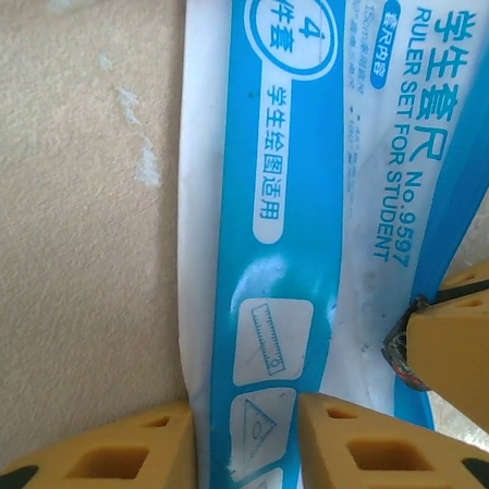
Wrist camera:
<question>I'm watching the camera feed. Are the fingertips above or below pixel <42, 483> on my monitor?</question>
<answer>In the frame, the fingertips are above pixel <42, 483>.</answer>
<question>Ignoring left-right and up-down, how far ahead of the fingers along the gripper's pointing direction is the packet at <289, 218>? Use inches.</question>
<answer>It's 0.3 in.</answer>
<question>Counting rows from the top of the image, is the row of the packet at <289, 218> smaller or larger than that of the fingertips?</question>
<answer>The row number is smaller for the packet at <289, 218>.</answer>
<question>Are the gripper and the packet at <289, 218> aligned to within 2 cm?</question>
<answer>No.</answer>
